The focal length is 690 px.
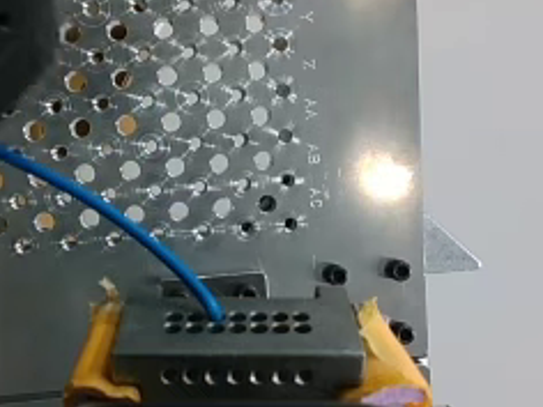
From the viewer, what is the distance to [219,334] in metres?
0.110

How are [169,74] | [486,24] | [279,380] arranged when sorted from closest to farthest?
[279,380] → [169,74] → [486,24]

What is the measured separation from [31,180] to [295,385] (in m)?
0.222

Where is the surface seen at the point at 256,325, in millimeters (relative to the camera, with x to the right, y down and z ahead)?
(-2, 20, 113)

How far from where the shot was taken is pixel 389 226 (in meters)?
0.323

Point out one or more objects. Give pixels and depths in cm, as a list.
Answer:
- dark grey connector (240, 364): 10.6 cm

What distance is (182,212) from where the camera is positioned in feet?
1.016

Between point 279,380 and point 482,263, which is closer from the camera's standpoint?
point 279,380

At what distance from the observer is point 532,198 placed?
0.349 m

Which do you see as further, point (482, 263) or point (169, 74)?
point (482, 263)

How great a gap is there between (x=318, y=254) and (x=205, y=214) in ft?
0.181

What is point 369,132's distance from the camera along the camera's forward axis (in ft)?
1.043

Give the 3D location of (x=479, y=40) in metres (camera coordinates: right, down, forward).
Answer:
(0.097, -0.076, 0.335)

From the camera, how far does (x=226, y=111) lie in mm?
308

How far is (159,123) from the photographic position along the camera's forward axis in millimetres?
304

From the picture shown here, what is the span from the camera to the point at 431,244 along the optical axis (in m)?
0.342

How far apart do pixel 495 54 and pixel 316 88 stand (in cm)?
9.0

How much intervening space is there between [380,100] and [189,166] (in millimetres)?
91
